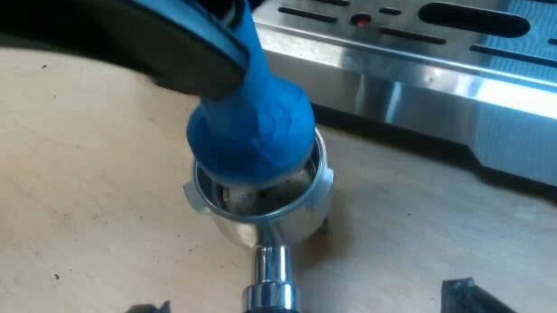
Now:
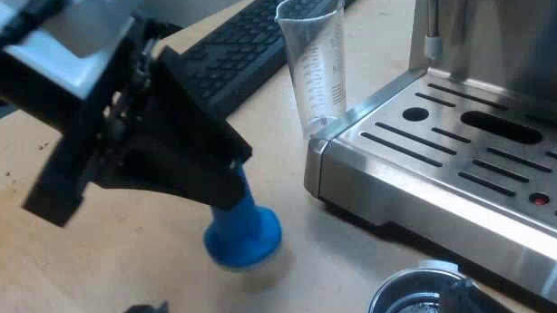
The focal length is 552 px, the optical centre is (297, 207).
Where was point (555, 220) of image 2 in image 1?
[379, 38]
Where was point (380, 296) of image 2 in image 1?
hidden
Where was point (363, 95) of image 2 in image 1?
out of view
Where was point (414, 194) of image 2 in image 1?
hidden
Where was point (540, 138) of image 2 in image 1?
out of view
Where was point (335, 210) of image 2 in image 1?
[166, 84]
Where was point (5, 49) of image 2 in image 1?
out of view
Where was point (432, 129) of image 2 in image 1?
out of view
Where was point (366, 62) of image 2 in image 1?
out of view
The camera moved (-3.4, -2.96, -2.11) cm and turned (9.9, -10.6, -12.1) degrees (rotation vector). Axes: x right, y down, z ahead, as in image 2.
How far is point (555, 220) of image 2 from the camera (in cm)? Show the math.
Match in image 1: (379, 38)
Lens distortion: small
With the camera's turn undone = (379, 38) rotated by (-9.9, 10.6, 12.1) degrees = (507, 164)
Disparity in y = 164 - 220 = -56 px
Pixels from centre = 164 - 207 = -43 px
Depth = (focal length * move down - pixels from centre * move ahead) / disparity = (552 * (-2.96) - (-43) * (-2.11)) / (-56) = (-1633.92 - 90.73) / (-56) = -1724.65 / (-56) = 30.8 cm
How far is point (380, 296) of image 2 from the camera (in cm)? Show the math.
Match in image 1: hidden, so can't triangulate
Depth ~ 26.8 cm
